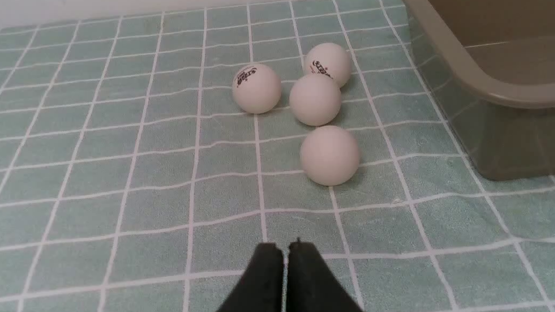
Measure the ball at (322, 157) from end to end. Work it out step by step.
Actual size ≈ 3.9 cm
Edge pixels: (301, 165), (358, 146)
Apparent size = √((358 − 301)² + (165 − 146)²) = 60 px
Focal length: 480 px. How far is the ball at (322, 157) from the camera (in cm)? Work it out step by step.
Depth = focal length × actual size / apparent size = 480 × 3.9 / 60 = 31.2 cm
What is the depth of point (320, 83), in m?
0.36
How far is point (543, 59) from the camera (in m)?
0.41
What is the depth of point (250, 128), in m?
0.38
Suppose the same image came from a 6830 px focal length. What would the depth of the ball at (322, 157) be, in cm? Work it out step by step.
Depth = focal length × actual size / apparent size = 6830 × 3.9 / 60 = 443.9 cm
